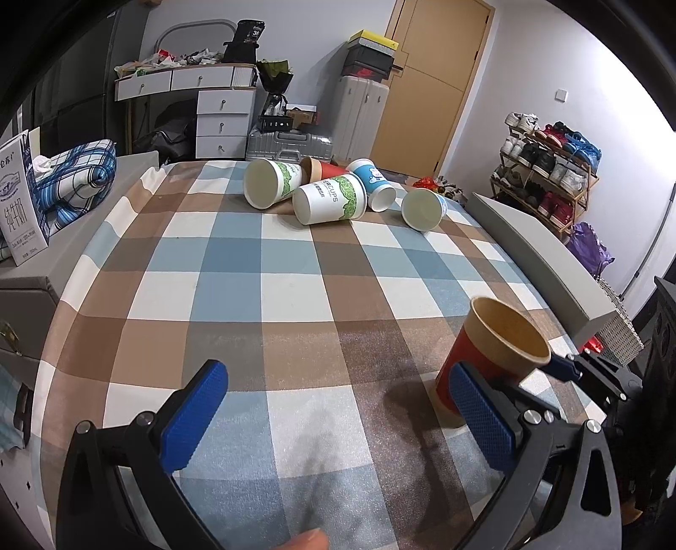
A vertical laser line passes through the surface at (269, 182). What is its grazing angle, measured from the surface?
8°
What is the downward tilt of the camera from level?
39°
